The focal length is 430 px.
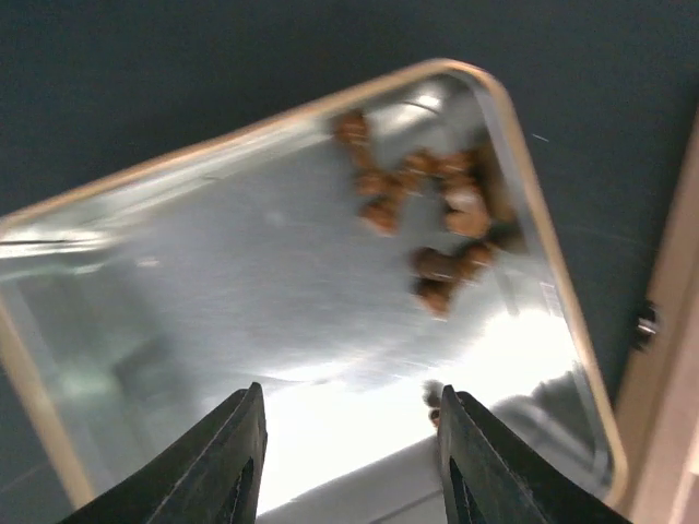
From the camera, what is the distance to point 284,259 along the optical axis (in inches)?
7.72

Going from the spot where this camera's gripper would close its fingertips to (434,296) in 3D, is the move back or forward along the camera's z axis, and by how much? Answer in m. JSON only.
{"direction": "forward", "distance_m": 0.100}

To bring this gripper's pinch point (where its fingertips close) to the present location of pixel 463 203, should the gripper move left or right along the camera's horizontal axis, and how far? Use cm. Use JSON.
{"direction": "right", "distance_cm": 4.9}

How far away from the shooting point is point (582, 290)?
8.61 inches

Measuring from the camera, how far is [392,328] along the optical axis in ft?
0.67

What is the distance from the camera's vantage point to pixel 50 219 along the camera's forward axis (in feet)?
0.48

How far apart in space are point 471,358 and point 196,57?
0.19 metres

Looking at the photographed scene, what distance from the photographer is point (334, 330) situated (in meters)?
0.20

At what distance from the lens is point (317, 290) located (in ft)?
0.65

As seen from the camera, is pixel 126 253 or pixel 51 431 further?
pixel 126 253

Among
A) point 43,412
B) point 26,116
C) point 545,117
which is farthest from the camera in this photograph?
point 545,117

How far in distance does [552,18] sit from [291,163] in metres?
0.15

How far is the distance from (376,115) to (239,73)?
6.4cm

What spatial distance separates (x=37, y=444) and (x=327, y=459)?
12.9 cm

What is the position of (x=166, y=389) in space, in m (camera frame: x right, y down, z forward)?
(-0.083, 0.056, 0.192)

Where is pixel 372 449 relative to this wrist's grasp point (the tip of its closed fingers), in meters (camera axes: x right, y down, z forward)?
(0.010, 0.057, 0.112)

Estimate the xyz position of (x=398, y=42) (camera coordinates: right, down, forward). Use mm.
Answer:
(22, -103, 198)

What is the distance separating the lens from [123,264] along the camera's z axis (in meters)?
0.18

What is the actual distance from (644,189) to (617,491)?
0.15 metres

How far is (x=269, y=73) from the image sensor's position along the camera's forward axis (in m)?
0.19

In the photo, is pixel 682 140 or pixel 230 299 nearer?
pixel 230 299

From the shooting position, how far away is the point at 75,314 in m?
0.17

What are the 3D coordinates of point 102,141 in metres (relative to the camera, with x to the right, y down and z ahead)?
(-0.107, -0.053, 0.183)

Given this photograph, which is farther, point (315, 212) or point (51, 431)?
point (315, 212)

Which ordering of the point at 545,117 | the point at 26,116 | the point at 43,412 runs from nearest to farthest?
the point at 43,412, the point at 26,116, the point at 545,117

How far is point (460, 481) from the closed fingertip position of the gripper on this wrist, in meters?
0.03

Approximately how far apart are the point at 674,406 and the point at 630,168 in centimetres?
11.9
